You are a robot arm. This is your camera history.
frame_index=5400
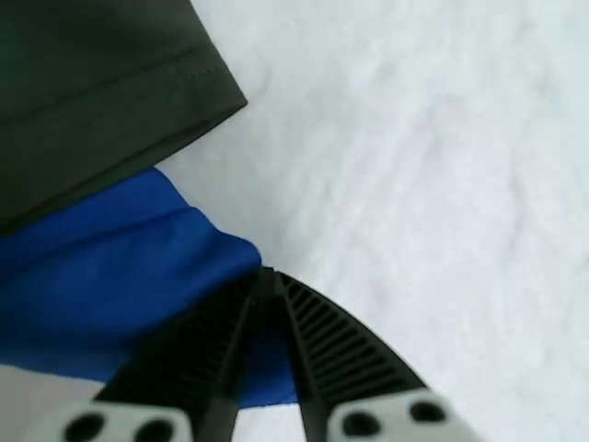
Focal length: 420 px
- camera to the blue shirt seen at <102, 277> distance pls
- 0.104 meters
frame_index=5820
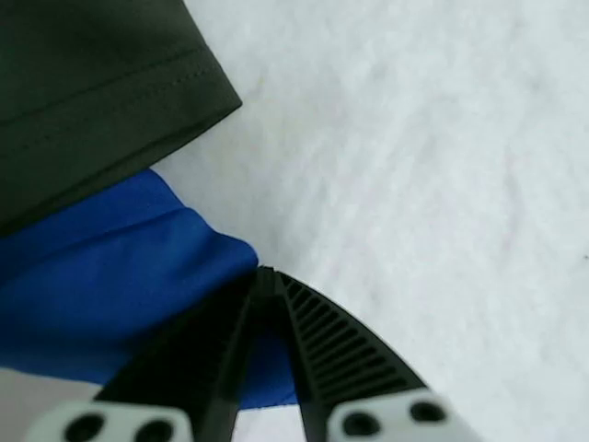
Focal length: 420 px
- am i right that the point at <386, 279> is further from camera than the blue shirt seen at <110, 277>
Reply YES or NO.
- YES
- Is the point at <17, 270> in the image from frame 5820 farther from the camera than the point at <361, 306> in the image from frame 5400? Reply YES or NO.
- NO
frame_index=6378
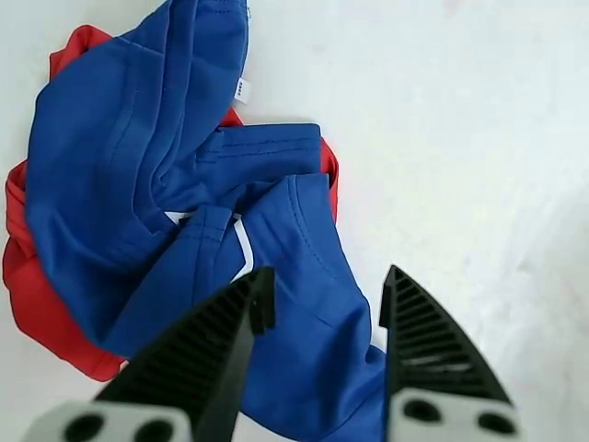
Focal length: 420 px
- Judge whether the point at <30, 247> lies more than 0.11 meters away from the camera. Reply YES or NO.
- YES
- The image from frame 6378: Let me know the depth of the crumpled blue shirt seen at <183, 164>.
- 0.215 meters
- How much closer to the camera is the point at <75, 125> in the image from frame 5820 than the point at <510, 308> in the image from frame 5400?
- 0.031 meters
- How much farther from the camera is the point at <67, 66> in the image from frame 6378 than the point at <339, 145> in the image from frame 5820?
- 0.092 meters
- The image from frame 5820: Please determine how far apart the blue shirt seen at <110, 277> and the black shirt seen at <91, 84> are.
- 0.047 meters
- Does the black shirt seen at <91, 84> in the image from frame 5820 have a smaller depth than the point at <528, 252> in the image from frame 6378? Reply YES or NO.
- YES
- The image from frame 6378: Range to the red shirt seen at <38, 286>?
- 0.213 meters
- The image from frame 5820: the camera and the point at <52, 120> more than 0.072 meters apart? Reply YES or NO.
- YES
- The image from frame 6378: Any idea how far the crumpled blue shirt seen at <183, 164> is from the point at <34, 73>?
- 0.126 meters
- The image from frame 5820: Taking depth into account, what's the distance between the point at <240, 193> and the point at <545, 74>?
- 0.093 meters
